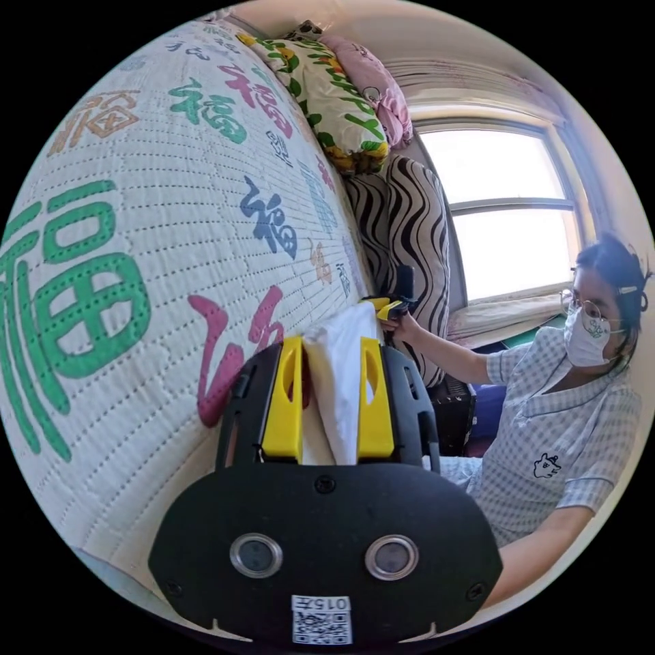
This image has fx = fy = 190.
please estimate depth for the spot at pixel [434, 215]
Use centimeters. The photo places the spot at pixel [434, 215] at a depth of 58.5 cm.
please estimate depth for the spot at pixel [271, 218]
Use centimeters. The photo places the spot at pixel [271, 218] at a depth of 14.7 cm.
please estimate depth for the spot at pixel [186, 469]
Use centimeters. The photo places the spot at pixel [186, 469] at a depth of 5.8 cm.
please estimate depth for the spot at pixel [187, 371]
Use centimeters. The photo places the spot at pixel [187, 371] at a depth of 7.3 cm.
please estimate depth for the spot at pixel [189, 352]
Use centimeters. The photo places the spot at pixel [189, 352] at a depth of 7.5 cm.
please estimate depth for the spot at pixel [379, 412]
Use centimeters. The photo places the spot at pixel [379, 412] at a depth of 7.3 cm.
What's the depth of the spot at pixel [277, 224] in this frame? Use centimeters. From the viewpoint of this photo, the spot at pixel [277, 224] is 15.5 cm away.
